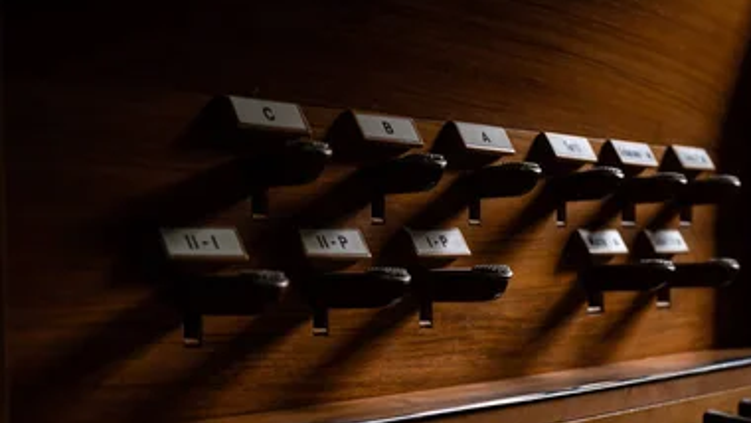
Seen from the camera, which is farther off, the surface at 74,84 or the surface at 621,210?
The surface at 621,210
Could you work out the distance between the surface at 74,84 and the white label on stop tab at 202,244? [cm]
11.7 cm
Depth estimate for the white label on stop tab at 202,244, please. [cm]
108.2 cm
